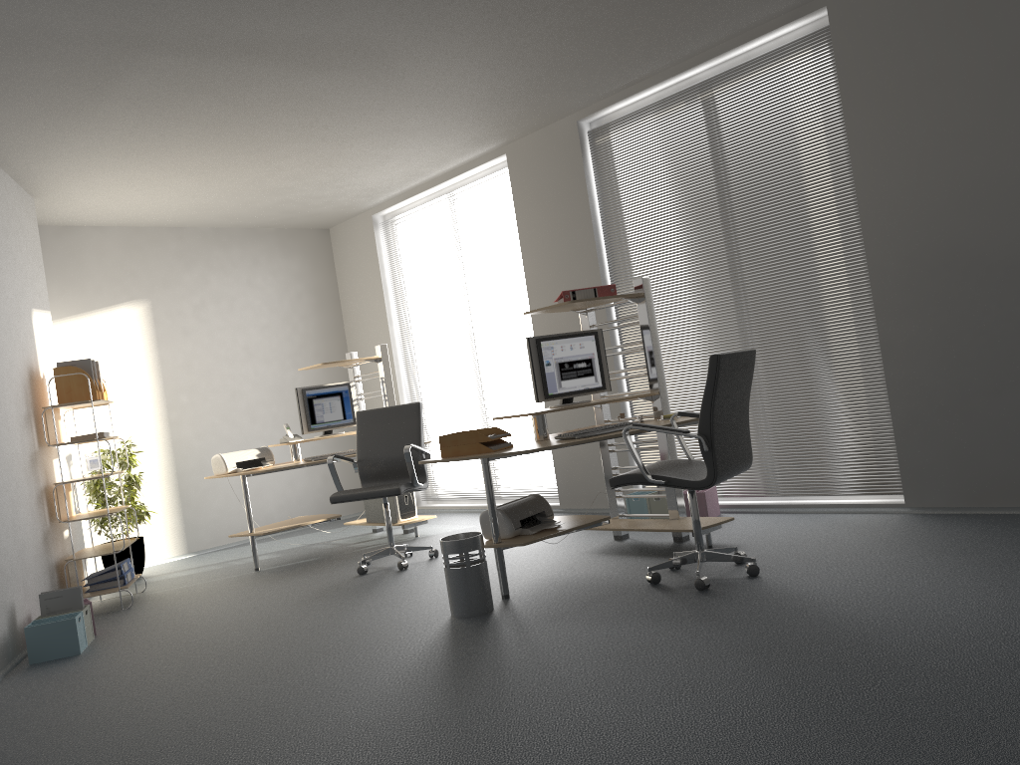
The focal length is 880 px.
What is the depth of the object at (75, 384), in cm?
595.4
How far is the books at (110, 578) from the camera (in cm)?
599.3
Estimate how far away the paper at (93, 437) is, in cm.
610.9
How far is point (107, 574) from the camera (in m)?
5.942
